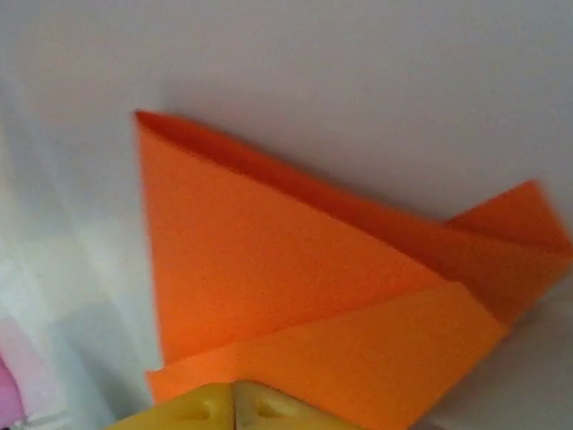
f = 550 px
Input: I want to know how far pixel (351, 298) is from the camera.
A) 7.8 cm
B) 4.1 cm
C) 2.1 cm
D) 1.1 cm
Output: A)
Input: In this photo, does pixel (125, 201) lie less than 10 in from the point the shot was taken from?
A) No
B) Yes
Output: B)
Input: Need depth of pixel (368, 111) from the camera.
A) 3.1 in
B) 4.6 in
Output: A)
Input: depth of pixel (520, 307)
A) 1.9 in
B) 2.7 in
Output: B)
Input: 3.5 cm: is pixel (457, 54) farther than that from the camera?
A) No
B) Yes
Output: B)
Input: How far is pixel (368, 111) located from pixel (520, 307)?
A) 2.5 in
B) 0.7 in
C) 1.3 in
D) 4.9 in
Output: C)
